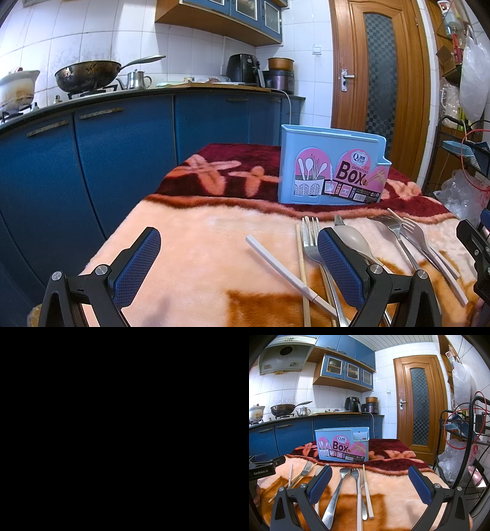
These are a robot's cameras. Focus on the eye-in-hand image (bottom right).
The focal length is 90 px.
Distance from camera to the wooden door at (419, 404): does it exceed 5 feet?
no
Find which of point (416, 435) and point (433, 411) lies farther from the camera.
point (416, 435)
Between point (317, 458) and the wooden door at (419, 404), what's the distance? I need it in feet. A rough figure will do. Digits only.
5
